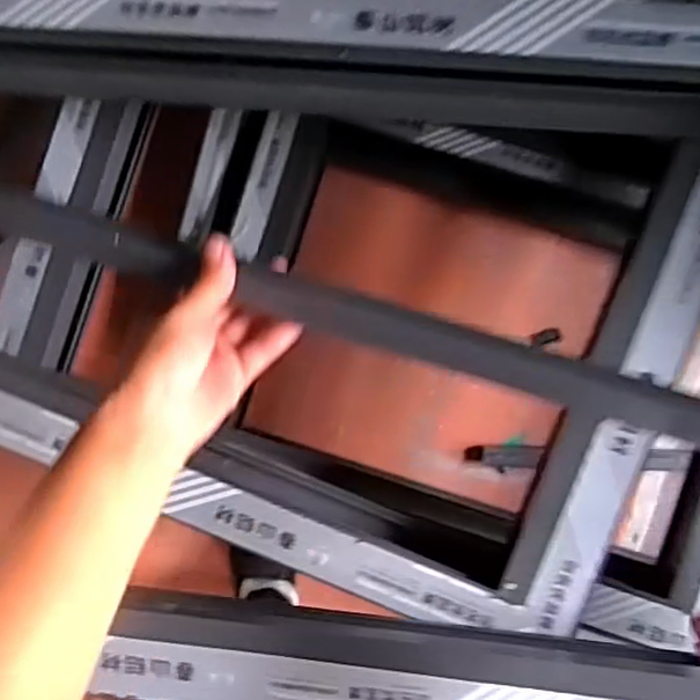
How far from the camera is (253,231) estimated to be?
91.2 cm

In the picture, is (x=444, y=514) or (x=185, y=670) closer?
(x=185, y=670)

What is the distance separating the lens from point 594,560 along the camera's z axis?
593mm

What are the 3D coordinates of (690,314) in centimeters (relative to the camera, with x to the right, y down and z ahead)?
(27.7, -2.6, 60.8)

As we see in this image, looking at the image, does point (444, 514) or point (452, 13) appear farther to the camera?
point (444, 514)

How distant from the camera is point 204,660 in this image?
0.548 meters

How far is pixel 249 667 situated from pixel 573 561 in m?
0.272

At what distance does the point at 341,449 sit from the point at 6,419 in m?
0.439

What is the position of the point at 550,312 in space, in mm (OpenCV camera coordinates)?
(266, -43, 995)

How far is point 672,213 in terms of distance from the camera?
2.043 ft

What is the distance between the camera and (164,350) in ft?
1.415

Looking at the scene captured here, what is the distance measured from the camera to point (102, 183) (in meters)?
0.880

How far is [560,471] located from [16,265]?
0.603 meters

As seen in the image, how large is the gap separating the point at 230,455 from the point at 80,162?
378 millimetres

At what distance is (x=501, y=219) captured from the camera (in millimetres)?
988

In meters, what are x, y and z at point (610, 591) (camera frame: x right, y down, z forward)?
(0.245, 0.228, 0.673)

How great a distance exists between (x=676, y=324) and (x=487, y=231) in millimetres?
420

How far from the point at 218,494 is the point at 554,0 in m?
0.459

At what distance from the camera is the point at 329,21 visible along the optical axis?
58.9 centimetres

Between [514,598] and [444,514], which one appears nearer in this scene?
[514,598]

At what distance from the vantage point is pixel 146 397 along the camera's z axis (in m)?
0.419
